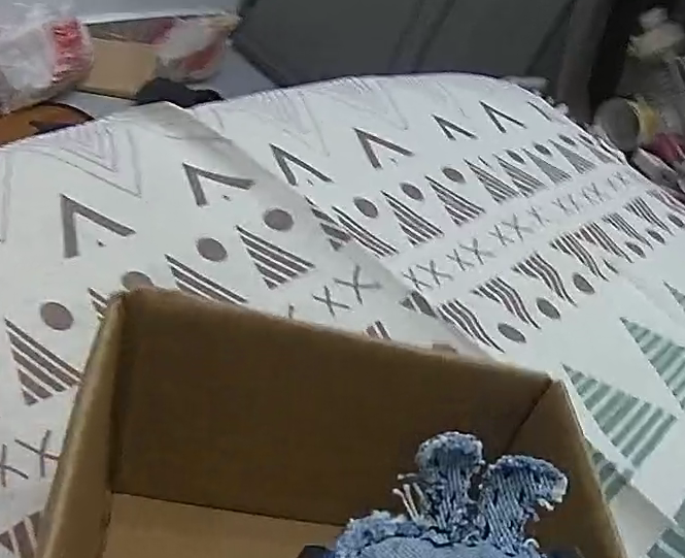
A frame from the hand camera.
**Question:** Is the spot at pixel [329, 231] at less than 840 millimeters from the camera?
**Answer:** yes

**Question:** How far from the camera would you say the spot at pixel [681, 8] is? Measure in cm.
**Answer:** The estimated depth of the spot at pixel [681, 8] from the camera is 74.1 centimeters.

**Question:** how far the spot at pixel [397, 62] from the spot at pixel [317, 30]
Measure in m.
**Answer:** The real-world distance between the spot at pixel [397, 62] and the spot at pixel [317, 30] is approximately 0.218 meters.

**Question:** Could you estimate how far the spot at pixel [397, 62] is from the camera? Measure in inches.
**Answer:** The distance from the camera to the spot at pixel [397, 62] is 56.7 inches.

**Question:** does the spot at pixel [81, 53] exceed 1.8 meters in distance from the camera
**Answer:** no

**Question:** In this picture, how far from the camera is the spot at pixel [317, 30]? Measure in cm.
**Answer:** The distance between the lens and the spot at pixel [317, 30] is 155.1 centimeters.

